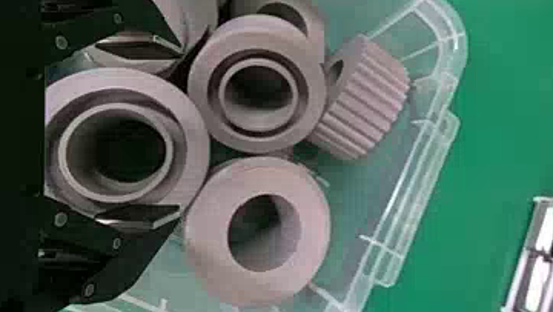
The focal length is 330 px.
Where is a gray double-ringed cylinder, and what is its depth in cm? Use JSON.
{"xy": [257, 83], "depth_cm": 26.3}
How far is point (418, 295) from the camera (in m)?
0.38
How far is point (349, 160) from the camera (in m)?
0.30
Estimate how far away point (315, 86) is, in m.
0.24
